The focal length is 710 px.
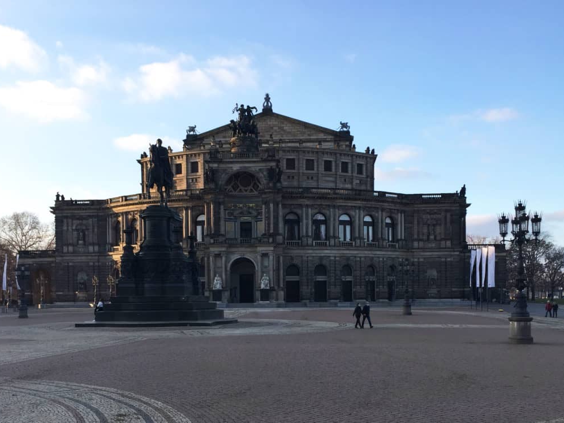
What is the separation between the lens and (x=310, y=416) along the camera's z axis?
44.0 feet

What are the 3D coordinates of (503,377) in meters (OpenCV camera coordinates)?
(5.77, 4.32, 18.42)

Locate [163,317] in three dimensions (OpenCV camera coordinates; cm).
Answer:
(-680, 607, 4053)

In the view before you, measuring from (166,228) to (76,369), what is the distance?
2264 centimetres

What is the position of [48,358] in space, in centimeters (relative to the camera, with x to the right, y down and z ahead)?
(-776, 491, 2358)

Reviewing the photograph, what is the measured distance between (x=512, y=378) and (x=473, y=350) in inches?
314

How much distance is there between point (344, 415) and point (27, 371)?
1086cm

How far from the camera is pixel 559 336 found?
34.1 meters

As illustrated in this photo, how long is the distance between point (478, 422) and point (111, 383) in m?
9.27

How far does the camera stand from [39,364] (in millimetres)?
21940

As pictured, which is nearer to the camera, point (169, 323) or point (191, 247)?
point (169, 323)

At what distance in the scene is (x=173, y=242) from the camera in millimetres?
43596

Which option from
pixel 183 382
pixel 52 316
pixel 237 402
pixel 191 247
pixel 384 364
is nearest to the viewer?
pixel 237 402

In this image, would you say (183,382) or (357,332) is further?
(357,332)

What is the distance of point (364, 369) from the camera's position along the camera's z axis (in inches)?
792

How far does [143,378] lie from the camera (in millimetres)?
18501

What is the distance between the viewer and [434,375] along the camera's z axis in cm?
1892

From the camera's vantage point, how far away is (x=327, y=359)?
22.9m

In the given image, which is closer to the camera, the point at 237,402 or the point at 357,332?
the point at 237,402

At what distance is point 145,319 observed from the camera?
1596 inches

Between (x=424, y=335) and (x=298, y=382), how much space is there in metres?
18.4

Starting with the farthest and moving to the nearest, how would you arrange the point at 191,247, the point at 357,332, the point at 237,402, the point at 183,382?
1. the point at 191,247
2. the point at 357,332
3. the point at 183,382
4. the point at 237,402

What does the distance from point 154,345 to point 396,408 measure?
16.2m
